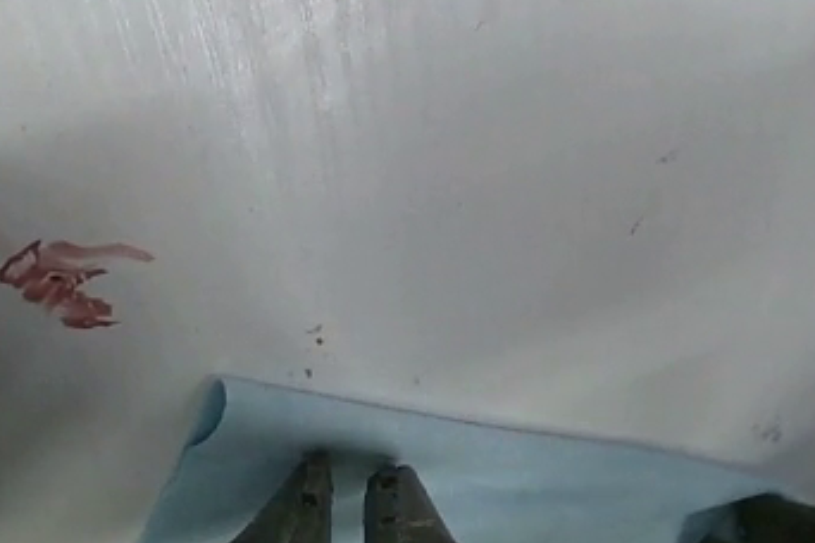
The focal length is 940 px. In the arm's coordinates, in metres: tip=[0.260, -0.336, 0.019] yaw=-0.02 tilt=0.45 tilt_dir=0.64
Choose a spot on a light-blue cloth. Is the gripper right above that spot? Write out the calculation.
Light-blue cloth: pixel (575, 520)
Spot straight below the gripper: (346, 467)
Gap right in the image ≈ 0.046 m
Gap up in the image ≈ -0.027 m
Image right, in the arm's axes = (cos(yaw), sin(yaw)) = (cos(-0.02), sin(-0.02)) = (1.000, -0.020)
Image up, in the arm's axes = (-sin(yaw), cos(yaw)) = (0.020, 1.000)
Move = gap right × image right + gap up × image up = 0.046 × (1.000, -0.020) + (-0.027) × (0.020, 1.000) = (0.045, -0.028) m
Target = tip + move = (0.260, -0.336) + (0.045, -0.028) = (0.305, -0.364) m
Length of the move = √(0.045² + (-0.028)²) = 0.053 m
Lined up (within 0.02 m)? 0.053 ≥ 0.02, so no
